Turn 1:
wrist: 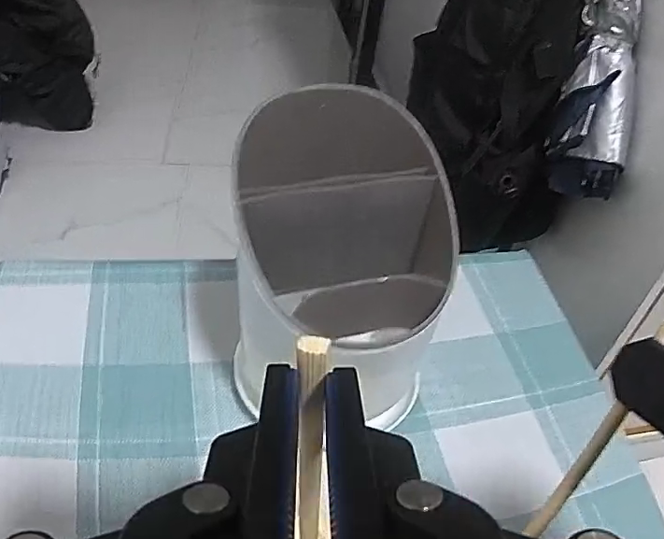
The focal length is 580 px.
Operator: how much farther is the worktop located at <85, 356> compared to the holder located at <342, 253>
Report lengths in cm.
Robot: approximately 5.0 centimeters
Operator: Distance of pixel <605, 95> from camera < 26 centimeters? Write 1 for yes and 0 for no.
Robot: 0
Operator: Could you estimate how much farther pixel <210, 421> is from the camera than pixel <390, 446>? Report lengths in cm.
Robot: approximately 24.0 centimeters
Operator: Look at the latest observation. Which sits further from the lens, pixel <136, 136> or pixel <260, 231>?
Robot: pixel <136, 136>
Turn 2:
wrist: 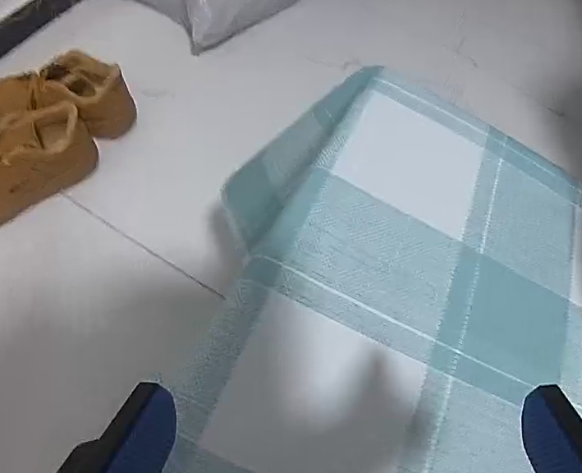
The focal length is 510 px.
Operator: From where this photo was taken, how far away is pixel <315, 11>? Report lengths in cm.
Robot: approximately 101.7 centimeters
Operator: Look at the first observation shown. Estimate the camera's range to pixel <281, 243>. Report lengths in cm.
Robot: approximately 28.3 centimeters
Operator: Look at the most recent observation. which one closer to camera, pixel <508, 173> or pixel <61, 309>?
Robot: pixel <508, 173>
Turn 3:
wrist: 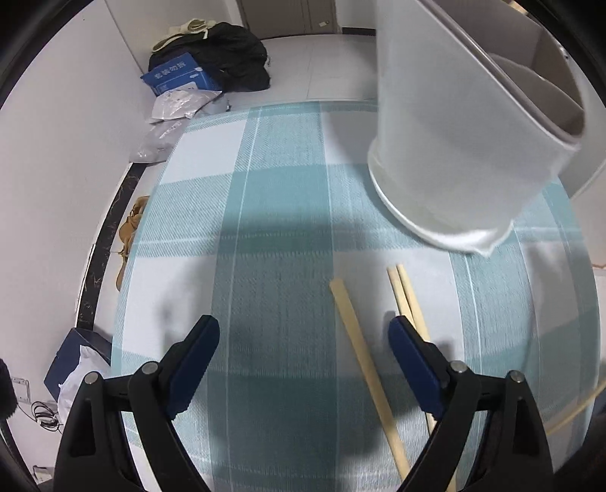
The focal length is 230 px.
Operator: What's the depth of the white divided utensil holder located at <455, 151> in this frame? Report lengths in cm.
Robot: approximately 6.8 centimeters
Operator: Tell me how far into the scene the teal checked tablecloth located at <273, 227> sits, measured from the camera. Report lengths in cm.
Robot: approximately 14.5 centimeters
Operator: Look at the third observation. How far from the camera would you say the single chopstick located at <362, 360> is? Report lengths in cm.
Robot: approximately 11.0 centimeters
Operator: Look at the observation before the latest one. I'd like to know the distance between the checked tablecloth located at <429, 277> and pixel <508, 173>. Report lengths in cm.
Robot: approximately 9.8 centimeters
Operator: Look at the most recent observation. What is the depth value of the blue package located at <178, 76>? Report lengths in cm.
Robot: approximately 70.8 centimeters
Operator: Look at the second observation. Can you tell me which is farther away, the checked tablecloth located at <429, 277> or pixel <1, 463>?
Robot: pixel <1, 463>
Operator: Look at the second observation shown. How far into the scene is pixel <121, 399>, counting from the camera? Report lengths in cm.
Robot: approximately 56.5 centimeters
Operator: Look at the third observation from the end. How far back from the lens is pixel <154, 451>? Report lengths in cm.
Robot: approximately 31.3 centimeters
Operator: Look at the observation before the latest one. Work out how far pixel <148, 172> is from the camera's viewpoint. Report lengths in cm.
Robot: approximately 73.2 centimeters
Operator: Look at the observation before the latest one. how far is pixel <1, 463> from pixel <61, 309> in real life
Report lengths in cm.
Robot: approximately 21.4 centimeters
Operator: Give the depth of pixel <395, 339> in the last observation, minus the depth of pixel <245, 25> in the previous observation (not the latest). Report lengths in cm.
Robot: -80.3 centimeters
